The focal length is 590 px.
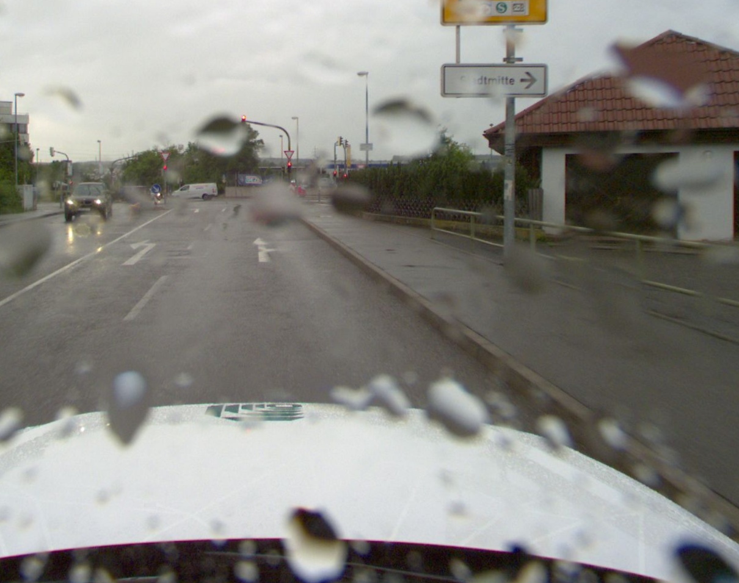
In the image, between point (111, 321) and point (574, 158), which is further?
point (574, 158)

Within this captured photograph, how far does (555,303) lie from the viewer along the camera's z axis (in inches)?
284

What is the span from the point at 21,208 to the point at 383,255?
92.7ft

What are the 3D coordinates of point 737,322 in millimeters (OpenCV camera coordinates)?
(3560, 219, 7005)

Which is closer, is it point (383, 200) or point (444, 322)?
point (444, 322)

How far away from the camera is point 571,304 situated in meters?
7.17

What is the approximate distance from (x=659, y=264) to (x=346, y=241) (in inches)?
225

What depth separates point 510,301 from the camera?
23.6ft

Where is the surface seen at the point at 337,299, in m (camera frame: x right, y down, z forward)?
(-0.46, 0.09, 7.73)

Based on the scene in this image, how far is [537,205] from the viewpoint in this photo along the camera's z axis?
14787mm

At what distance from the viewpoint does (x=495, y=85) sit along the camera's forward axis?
28.1 feet

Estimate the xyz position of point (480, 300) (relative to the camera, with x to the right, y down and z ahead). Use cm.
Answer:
(116, 6, 715)

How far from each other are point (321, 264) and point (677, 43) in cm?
1182

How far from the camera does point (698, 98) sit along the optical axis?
15.7 meters

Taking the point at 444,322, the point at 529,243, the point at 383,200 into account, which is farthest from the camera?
the point at 383,200

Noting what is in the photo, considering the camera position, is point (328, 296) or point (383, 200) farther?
point (383, 200)

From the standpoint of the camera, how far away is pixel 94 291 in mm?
7749

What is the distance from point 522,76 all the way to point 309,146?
32739mm

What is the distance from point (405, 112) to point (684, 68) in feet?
33.6

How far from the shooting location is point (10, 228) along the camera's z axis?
18.7m

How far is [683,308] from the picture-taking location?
7596mm

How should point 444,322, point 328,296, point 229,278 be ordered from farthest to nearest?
point 229,278 > point 328,296 > point 444,322

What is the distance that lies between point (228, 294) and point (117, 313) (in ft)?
5.32
